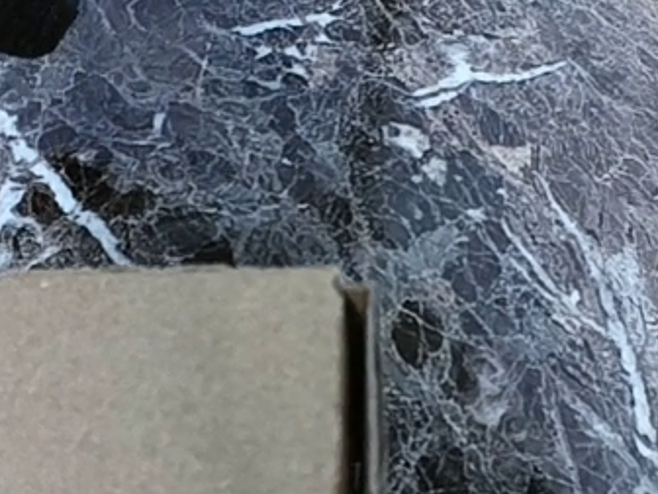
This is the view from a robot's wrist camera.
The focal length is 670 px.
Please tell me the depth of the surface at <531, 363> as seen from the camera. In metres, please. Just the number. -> 0.18
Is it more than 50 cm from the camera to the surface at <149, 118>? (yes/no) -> No
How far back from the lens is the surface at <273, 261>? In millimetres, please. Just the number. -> 191
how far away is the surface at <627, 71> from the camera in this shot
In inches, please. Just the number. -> 10
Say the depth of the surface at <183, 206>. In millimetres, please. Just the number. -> 198
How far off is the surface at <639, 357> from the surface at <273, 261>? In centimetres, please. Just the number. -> 11
